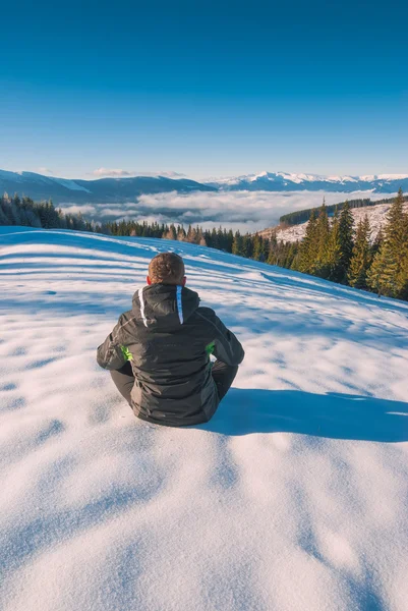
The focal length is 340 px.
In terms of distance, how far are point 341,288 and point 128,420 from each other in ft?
67.0

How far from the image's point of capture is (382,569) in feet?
6.27

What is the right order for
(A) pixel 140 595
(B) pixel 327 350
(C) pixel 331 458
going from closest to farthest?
(A) pixel 140 595 → (C) pixel 331 458 → (B) pixel 327 350

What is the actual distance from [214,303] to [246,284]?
17.3 ft

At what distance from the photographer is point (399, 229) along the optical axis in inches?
1721

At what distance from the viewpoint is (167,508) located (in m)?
2.22

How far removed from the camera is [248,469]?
105 inches

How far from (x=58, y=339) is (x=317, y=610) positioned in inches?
186

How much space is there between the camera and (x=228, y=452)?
2.86m

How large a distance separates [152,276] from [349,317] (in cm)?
871

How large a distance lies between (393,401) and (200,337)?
114 inches

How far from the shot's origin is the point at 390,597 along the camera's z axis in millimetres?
1760

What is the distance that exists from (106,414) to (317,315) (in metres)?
7.20

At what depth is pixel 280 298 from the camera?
1123 cm

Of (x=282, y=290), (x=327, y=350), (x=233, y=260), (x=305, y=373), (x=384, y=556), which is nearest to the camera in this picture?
(x=384, y=556)

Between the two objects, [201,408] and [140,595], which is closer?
[140,595]

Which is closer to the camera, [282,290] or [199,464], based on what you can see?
[199,464]

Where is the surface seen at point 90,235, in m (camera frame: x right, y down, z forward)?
(-7.88, -4.82, 23.44)

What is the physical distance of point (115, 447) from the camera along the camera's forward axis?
2816mm

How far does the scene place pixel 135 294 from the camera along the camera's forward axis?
2715mm

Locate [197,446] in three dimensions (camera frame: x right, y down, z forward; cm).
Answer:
(-5, 120, 289)

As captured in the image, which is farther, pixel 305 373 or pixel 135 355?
pixel 305 373

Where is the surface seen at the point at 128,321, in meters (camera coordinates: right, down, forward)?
(-0.61, 0.13, 2.75)
